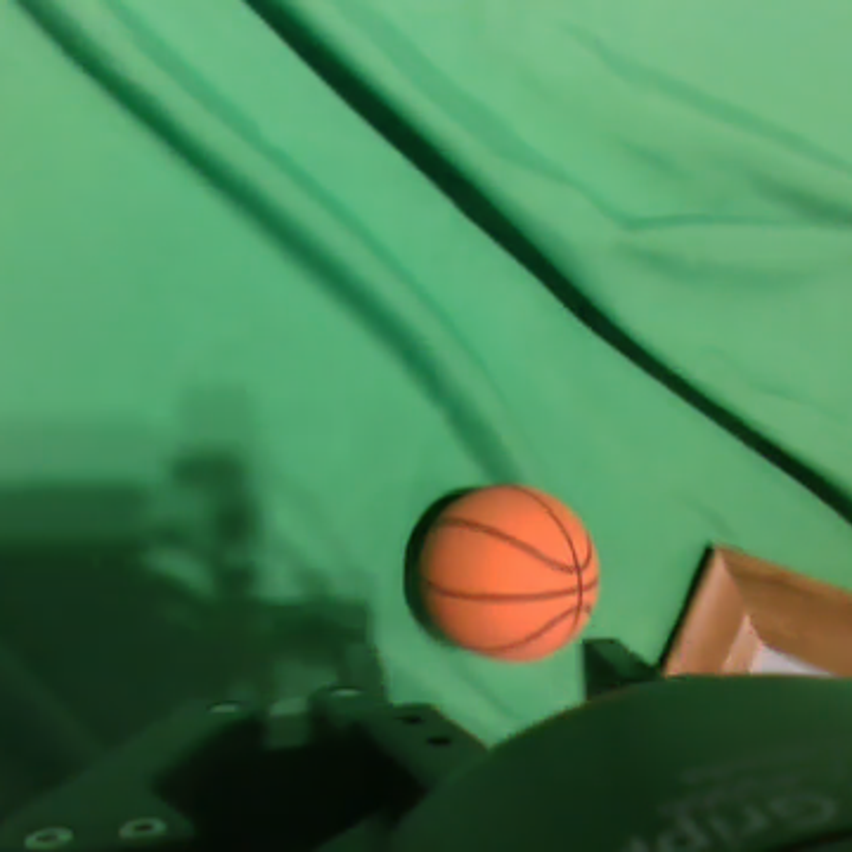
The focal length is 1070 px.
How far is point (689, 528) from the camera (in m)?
0.427
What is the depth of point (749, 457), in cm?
43.4
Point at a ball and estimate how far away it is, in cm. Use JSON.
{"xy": [507, 547], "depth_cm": 34.9}
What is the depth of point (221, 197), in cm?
35.4
